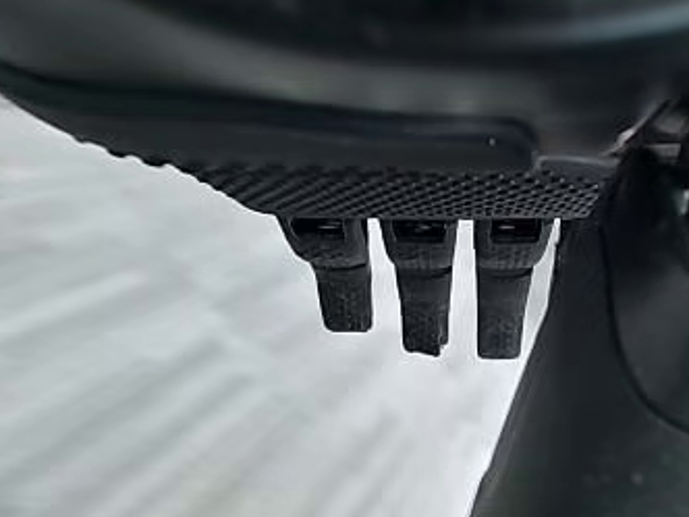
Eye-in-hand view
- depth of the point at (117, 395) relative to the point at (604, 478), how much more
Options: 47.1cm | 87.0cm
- 87.0cm
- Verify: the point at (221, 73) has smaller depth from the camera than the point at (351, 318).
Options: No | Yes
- Yes
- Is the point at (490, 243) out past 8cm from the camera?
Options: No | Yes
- Yes
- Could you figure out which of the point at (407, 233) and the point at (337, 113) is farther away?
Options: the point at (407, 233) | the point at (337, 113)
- the point at (407, 233)
